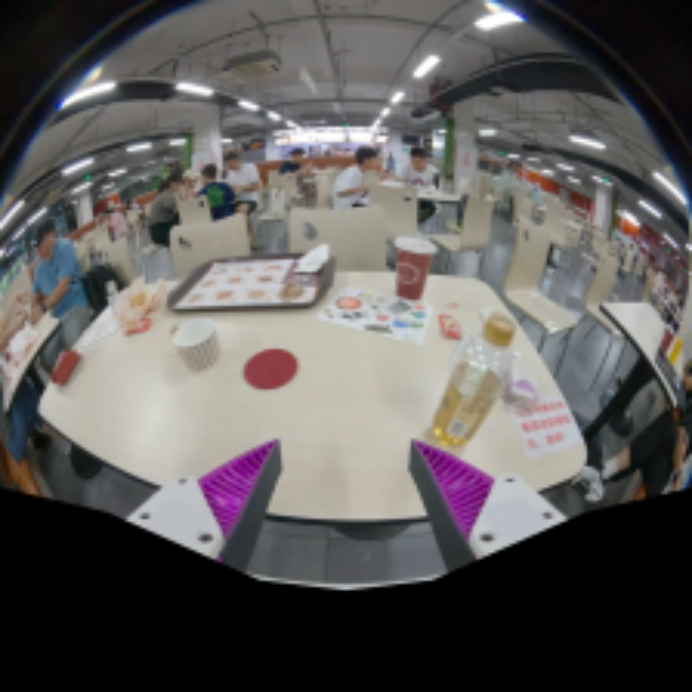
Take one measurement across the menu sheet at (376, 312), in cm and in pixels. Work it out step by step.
True size ≈ 20.6 cm
Opposite edges: (332, 301), (428, 326)
Apparent size = √((428 - 332)² + (326 - 301)²) = 99 px
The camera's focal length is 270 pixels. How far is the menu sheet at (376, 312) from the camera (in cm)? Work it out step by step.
Distance from the camera = focal length · true size / apparent size = 270 · 20.6 / 99 = 56.2 cm
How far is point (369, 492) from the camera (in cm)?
26.5
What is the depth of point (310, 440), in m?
0.319
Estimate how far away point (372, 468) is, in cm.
28.9
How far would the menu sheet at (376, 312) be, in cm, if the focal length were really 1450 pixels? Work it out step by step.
Distance from the camera = focal length · true size / apparent size = 1450 · 20.6 / 99 = 301.7 cm
